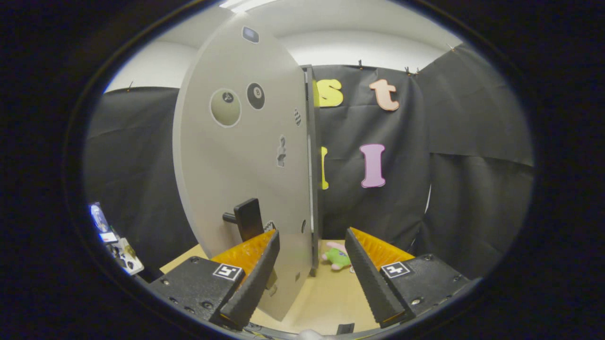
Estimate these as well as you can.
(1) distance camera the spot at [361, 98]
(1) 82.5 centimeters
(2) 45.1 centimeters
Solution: (1)
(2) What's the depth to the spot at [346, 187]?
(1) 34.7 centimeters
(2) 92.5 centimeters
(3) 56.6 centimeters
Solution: (2)
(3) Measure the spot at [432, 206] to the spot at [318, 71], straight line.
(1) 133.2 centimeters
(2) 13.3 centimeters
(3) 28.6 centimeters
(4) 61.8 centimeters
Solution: (1)
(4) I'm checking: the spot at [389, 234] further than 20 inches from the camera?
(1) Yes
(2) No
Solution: (1)
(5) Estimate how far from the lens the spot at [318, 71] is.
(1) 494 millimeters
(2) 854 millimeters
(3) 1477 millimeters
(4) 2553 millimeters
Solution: (2)
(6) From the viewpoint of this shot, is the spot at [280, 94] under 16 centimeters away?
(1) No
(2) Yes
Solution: (1)
